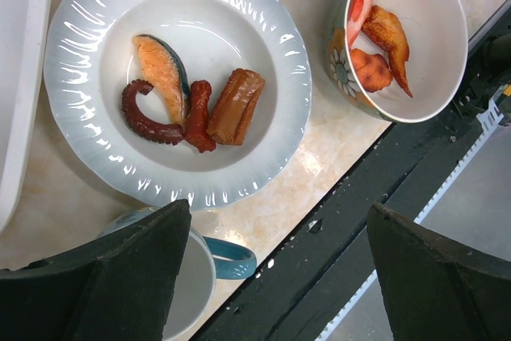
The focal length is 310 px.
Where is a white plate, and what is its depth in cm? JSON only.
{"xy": [227, 35], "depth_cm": 28.0}
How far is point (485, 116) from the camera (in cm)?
43.9
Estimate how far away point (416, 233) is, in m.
0.101
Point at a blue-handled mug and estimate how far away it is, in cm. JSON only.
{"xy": [204, 268], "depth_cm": 20.2}
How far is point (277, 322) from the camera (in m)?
0.338
